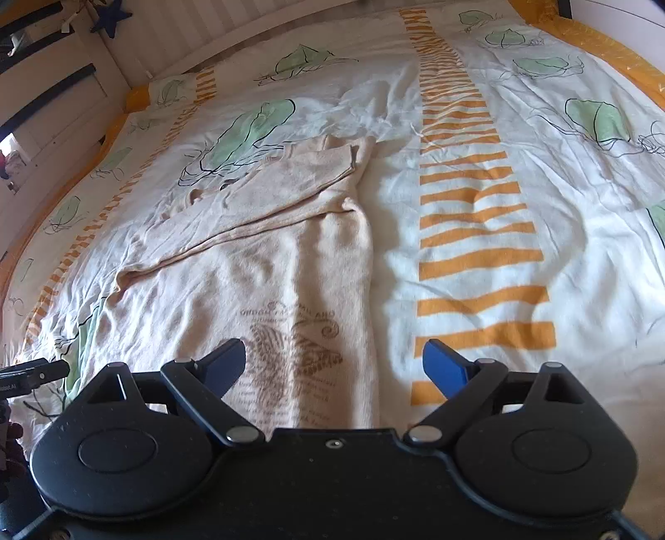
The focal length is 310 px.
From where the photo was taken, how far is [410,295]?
22.3cm

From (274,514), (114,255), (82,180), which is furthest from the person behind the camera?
(82,180)

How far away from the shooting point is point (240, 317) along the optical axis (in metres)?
0.254

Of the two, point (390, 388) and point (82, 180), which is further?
point (82, 180)

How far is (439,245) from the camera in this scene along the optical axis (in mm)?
241

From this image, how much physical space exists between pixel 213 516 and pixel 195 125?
1049 millimetres

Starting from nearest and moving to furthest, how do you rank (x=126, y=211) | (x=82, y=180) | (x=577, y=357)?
(x=577, y=357) → (x=126, y=211) → (x=82, y=180)

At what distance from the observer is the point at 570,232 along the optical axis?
7.71 inches

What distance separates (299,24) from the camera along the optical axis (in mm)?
959

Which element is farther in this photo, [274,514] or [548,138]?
[548,138]

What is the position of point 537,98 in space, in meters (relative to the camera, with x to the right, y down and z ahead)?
(0.298, -0.256, 0.333)

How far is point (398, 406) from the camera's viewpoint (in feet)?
0.570

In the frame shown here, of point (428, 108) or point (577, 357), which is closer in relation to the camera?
point (577, 357)

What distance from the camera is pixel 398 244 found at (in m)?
0.258

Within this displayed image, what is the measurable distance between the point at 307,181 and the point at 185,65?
4.184 feet

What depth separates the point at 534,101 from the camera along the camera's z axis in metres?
0.329

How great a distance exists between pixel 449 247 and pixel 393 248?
4.7cm

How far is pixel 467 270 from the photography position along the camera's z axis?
21.6 centimetres

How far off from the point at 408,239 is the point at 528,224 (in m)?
0.105

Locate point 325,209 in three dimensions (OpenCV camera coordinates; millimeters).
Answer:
(-10, -61, 306)

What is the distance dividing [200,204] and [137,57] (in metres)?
1.386

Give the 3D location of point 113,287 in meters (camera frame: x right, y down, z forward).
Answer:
(-0.335, 0.024, 0.381)

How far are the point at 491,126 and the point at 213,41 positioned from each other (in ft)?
4.192
